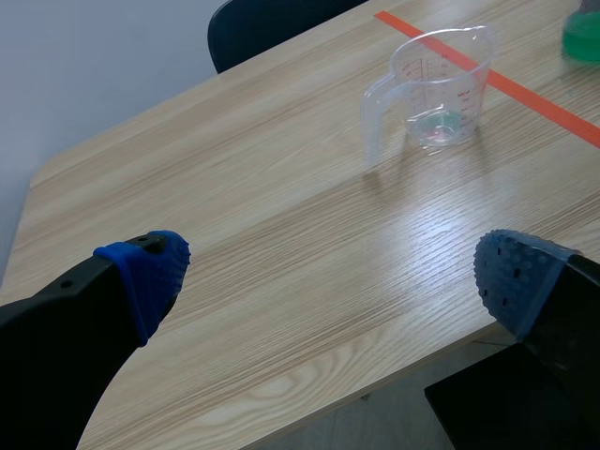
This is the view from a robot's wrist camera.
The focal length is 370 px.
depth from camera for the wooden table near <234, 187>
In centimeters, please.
Close to 44.8 cm.
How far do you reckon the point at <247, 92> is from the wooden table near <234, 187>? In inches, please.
About 8.5 in apart.
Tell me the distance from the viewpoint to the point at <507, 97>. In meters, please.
Looks like 0.401 m.
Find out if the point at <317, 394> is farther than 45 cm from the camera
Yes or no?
no
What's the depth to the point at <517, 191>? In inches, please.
Somewhere near 12.9 in.
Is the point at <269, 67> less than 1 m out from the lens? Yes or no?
yes
